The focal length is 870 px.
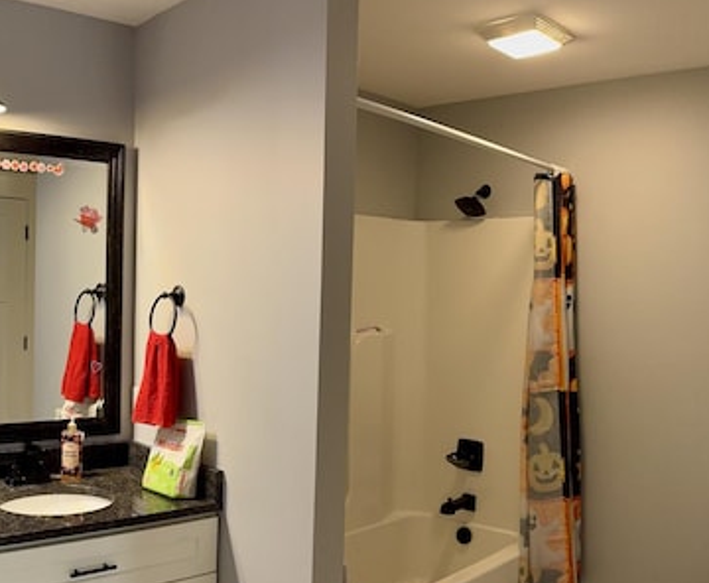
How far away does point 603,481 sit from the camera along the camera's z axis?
370cm

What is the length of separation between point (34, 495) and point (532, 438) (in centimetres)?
198

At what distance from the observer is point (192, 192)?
284 cm

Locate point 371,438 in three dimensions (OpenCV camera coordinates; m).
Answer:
(0.08, 0.66, 3.89)

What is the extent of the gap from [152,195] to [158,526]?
3.78ft

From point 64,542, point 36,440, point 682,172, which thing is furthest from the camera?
point 682,172

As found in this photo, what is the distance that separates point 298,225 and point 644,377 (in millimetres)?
1895

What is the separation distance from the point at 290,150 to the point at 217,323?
601 millimetres

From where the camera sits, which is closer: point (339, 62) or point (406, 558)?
point (339, 62)

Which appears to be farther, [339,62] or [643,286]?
[643,286]

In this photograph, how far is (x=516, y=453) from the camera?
386 cm

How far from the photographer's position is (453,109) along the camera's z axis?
4231 millimetres

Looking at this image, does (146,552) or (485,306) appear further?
(485,306)

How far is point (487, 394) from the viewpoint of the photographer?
397cm

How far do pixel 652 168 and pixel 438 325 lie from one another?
3.83 feet

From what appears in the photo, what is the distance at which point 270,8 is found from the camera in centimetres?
252

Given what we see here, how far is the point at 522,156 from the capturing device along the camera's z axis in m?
3.63

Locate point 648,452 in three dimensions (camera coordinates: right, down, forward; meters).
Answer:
(1.22, 0.67, 3.59)

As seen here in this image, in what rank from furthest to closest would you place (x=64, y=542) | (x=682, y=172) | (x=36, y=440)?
1. (x=682, y=172)
2. (x=36, y=440)
3. (x=64, y=542)

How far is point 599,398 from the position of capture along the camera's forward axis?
147 inches

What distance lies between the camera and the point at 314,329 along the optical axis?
91.8 inches

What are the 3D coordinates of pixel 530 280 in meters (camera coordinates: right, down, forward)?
(0.77, -0.04, 3.85)

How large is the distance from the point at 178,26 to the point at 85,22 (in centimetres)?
37
